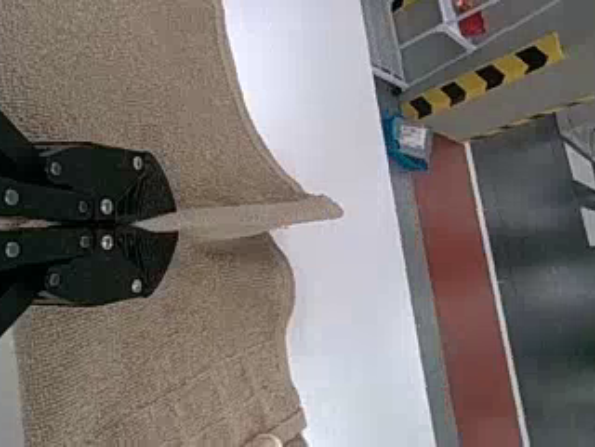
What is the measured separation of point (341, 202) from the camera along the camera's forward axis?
1.309 ft

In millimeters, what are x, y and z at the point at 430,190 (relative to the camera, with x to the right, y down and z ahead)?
(775, -190, 2322)

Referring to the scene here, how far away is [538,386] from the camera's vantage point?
2939 millimetres

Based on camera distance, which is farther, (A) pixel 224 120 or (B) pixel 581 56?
(B) pixel 581 56

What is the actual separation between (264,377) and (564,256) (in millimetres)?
5012

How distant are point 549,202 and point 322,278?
4.84 metres

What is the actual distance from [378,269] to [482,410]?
7.517 ft

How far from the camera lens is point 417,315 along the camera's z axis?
1.94 metres

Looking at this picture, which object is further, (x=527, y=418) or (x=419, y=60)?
(x=527, y=418)

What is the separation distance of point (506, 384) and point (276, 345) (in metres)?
2.79

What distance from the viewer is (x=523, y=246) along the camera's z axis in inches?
132.65

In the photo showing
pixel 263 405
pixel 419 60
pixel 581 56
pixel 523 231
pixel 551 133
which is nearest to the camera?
pixel 263 405

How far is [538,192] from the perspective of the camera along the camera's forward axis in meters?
4.07

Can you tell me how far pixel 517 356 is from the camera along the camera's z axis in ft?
9.07

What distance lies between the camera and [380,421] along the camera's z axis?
1.228 ft

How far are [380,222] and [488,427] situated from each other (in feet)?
7.75

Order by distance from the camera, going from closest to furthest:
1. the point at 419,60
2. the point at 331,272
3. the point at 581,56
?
1. the point at 331,272
2. the point at 581,56
3. the point at 419,60

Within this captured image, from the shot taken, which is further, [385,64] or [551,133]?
[551,133]

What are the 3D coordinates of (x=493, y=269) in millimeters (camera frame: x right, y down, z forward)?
(1379, 320, 2777)

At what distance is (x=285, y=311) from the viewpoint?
311mm

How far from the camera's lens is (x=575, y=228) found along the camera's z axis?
504.3cm

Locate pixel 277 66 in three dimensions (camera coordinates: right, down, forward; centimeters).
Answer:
(-1.8, -14.7, 37.7)

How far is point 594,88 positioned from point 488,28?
770mm
